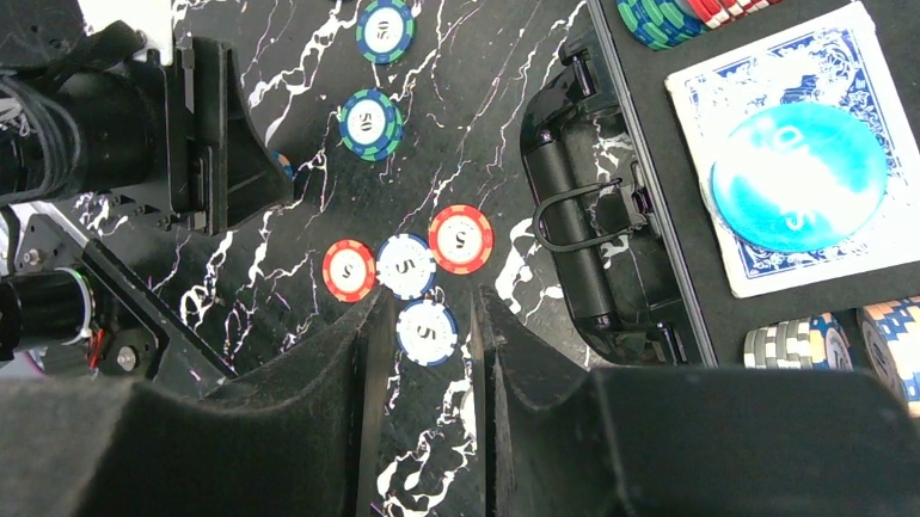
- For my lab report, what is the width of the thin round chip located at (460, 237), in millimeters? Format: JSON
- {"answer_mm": 39}
